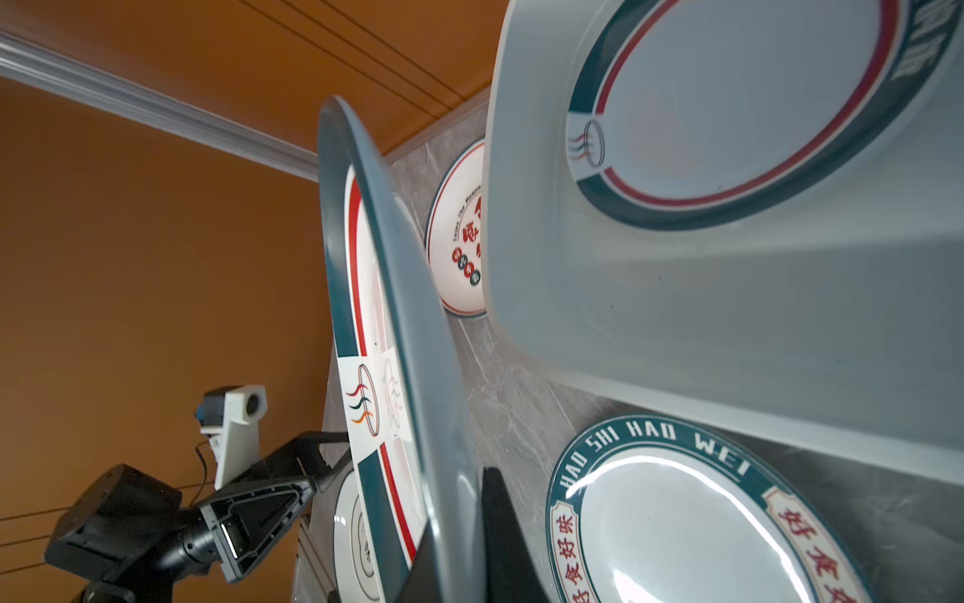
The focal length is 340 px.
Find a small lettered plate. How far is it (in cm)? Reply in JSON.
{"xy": [674, 520], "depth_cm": 22.0}
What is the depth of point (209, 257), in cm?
64.4
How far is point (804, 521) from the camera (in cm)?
17.0
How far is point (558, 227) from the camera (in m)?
0.31
